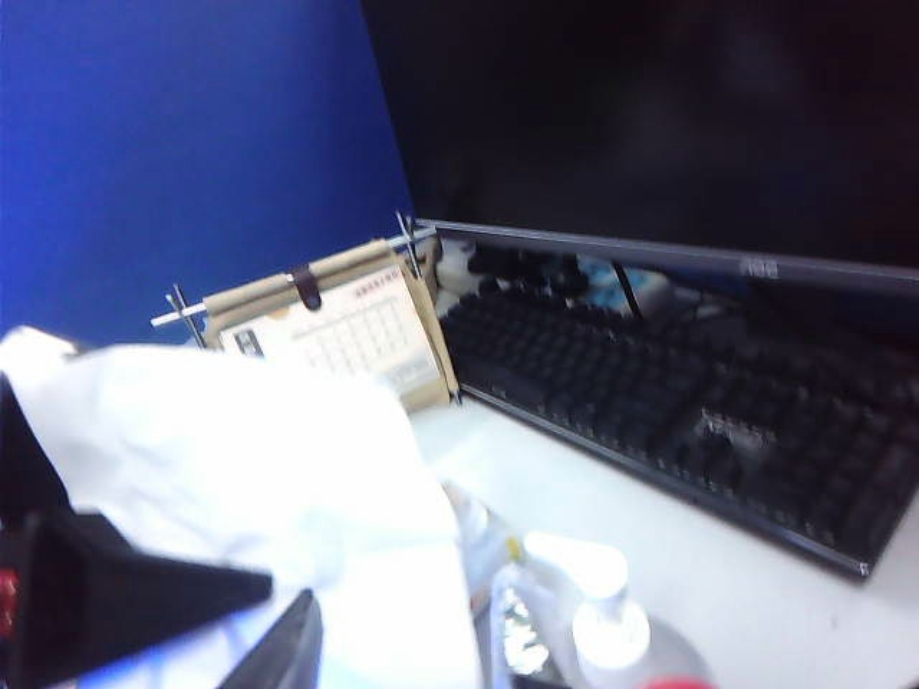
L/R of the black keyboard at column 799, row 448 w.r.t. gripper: Right
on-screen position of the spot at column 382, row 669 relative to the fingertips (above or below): Below
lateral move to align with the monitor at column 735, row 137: Right: 16.4 cm
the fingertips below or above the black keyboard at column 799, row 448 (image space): Below
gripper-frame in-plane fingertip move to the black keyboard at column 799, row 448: Right: 21.5 cm, then down: 19.5 cm
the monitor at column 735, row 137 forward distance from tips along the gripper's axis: 34.6 cm
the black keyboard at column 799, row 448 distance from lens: 41.9 cm
